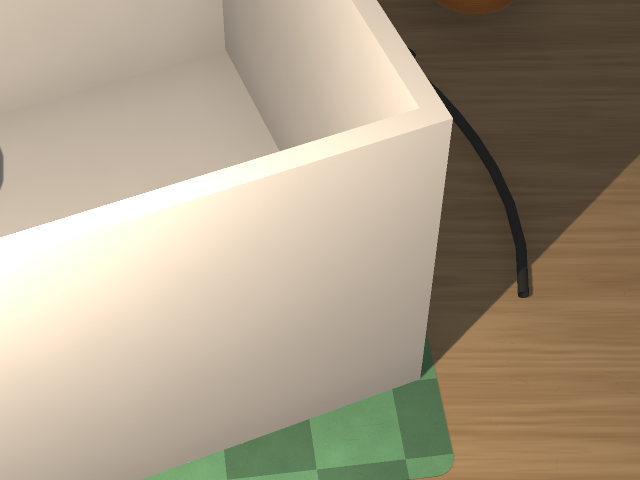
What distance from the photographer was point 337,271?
0.676m

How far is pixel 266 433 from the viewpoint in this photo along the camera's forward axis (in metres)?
0.770

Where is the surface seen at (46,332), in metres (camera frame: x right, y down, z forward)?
(-0.122, 0.041, 0.619)

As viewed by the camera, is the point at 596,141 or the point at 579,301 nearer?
the point at 579,301

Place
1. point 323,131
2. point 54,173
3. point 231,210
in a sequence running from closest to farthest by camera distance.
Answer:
point 231,210, point 323,131, point 54,173

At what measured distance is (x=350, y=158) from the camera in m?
0.612

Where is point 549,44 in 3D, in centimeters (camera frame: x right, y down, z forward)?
(15.9, -13.5, 96.1)

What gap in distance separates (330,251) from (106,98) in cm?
31.5

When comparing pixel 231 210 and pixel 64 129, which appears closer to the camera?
pixel 231 210

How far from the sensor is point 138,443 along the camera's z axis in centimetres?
72.4

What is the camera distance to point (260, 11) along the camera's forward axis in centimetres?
83.2

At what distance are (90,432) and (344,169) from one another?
0.197 metres

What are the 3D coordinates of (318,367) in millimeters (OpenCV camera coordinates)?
(-1, 68, 739)

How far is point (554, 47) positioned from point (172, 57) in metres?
0.263

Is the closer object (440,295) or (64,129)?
(440,295)

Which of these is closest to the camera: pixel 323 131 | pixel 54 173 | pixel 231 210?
pixel 231 210

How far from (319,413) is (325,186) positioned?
0.198m

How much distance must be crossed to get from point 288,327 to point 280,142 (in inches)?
8.52

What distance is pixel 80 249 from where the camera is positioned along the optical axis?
585mm

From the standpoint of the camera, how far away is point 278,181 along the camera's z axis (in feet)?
1.982

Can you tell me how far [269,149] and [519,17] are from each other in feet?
0.707

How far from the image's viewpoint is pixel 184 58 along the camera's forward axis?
94.2 cm

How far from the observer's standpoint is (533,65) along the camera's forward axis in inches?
37.35
